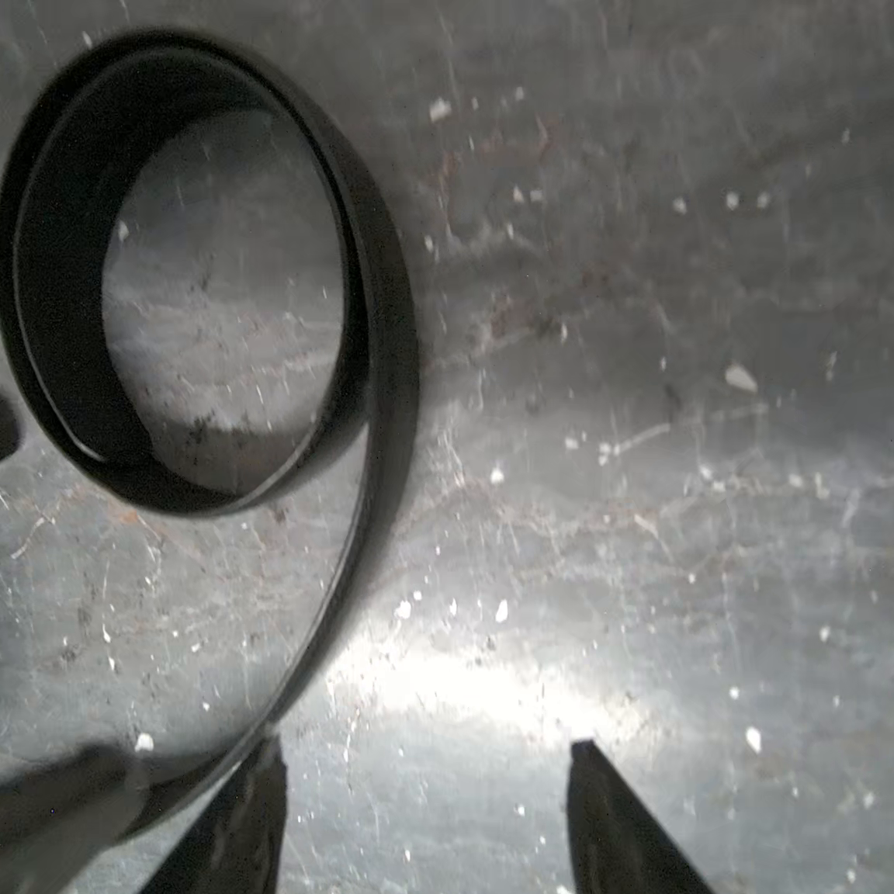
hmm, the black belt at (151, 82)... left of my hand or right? Left.
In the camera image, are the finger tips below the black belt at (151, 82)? Yes.
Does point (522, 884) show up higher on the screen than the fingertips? No.
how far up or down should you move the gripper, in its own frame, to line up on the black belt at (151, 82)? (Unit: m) Up 0.117 m.
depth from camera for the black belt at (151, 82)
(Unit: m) Around 0.176 m.
